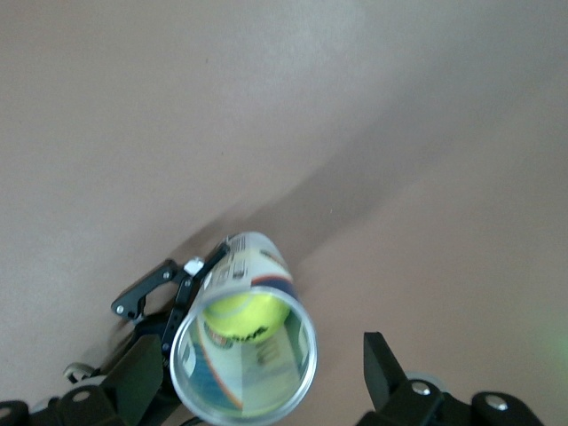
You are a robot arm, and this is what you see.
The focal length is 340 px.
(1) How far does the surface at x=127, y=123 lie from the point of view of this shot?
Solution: 336 millimeters.
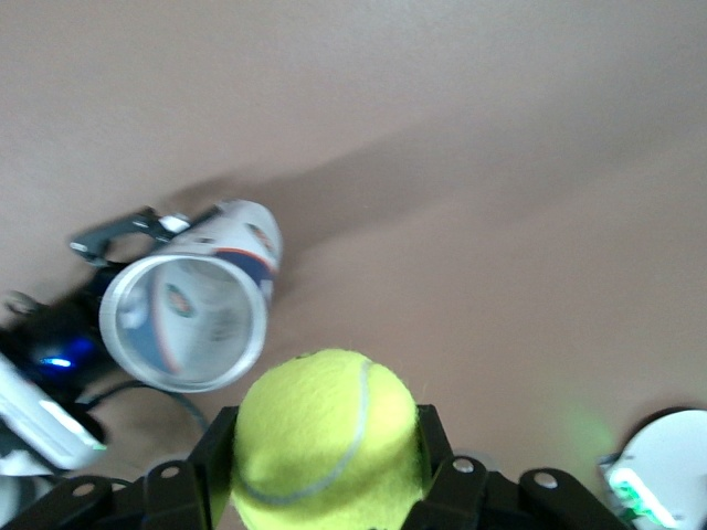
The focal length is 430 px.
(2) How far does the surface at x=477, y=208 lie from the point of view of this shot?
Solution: 423 millimeters.
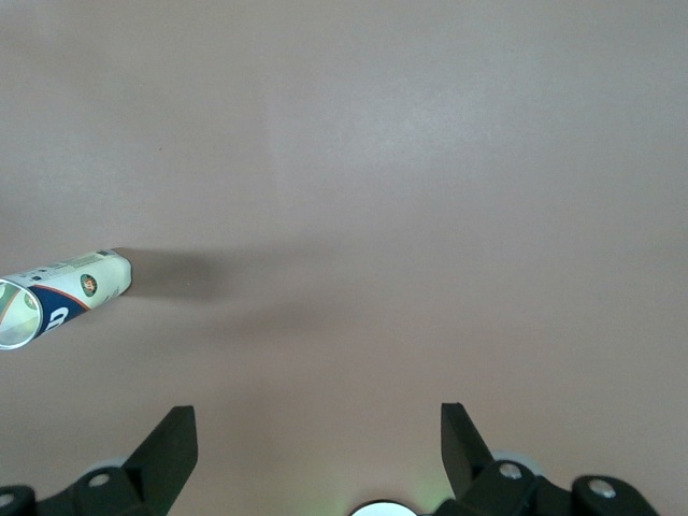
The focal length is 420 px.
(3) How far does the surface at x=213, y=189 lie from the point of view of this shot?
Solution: 604 millimeters.
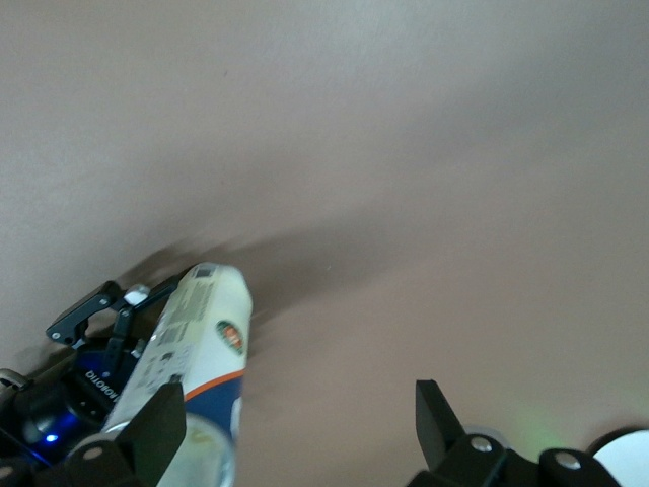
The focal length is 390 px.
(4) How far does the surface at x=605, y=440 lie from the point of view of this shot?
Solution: 550 millimeters.
